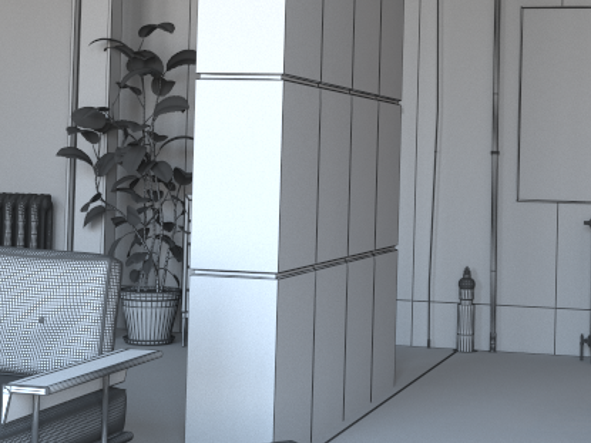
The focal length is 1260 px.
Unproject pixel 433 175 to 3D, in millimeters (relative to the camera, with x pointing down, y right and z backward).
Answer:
(-312, 950, -8645)

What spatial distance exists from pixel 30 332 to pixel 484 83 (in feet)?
15.8

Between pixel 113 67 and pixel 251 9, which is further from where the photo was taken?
pixel 113 67

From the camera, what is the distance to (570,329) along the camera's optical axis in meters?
8.44

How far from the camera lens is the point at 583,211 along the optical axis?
838cm

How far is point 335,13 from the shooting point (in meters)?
5.86

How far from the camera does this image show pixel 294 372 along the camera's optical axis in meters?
5.49

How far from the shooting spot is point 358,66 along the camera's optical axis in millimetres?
6254

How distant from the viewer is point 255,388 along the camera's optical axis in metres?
5.29

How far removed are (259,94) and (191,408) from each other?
1.33 metres

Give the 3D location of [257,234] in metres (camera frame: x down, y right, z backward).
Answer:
(0.05, -0.16, -5.27)

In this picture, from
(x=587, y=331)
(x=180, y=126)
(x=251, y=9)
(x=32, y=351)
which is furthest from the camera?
(x=180, y=126)

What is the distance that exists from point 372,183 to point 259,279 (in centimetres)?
150

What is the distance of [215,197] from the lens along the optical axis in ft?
17.5

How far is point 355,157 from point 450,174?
2518 millimetres

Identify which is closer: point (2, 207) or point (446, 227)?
point (446, 227)

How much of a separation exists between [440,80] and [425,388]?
8.01 ft

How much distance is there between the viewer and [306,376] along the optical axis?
567 cm

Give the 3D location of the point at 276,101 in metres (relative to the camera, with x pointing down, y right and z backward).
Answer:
(-0.49, -0.08, -5.22)

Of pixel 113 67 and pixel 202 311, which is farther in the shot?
pixel 113 67

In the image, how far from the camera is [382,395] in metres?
6.94

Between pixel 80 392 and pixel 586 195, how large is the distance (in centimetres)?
495

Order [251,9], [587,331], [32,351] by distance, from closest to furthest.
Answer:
[32,351] → [251,9] → [587,331]
